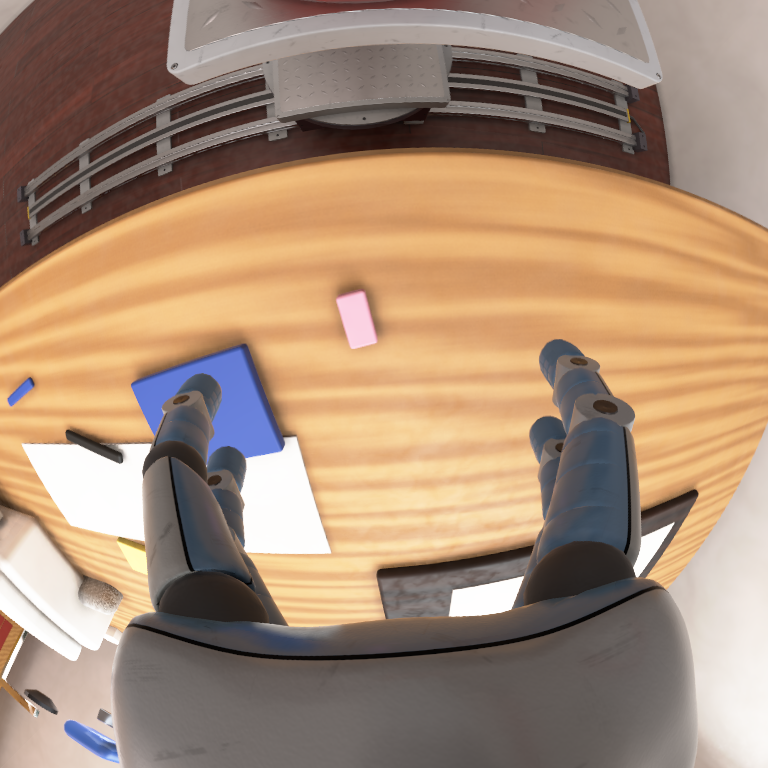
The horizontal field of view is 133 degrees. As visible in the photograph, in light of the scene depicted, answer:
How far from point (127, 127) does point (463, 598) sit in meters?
1.652

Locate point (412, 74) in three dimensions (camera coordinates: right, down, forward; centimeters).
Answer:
(6.5, -70.1, 51.6)

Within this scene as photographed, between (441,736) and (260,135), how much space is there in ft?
3.799

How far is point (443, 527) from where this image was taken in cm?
42.5

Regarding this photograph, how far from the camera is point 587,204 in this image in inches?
10.06

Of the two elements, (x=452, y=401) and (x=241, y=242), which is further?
(x=452, y=401)

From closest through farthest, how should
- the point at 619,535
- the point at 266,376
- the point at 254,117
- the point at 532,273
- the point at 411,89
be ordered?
the point at 619,535 < the point at 532,273 < the point at 266,376 < the point at 411,89 < the point at 254,117

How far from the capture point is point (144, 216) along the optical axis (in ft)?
0.795

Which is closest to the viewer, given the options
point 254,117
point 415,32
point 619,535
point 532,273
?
point 619,535

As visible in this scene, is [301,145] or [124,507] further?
[301,145]

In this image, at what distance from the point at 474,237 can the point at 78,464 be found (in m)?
0.642

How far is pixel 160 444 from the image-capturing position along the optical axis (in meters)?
0.075

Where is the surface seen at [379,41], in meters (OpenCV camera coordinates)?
(-0.003, -0.211, 0.125)

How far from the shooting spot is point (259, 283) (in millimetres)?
282

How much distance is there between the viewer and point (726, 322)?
30.9cm

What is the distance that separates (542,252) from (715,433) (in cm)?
54.2

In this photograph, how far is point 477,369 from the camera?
0.327 meters

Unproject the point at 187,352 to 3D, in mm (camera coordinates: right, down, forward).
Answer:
(-207, -33, 306)

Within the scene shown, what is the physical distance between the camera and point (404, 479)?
38.4cm

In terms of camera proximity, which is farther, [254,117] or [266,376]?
[254,117]

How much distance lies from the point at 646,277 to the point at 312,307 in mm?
375

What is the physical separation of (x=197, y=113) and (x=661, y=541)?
1725mm

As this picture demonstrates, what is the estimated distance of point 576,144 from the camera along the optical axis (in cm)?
79.3
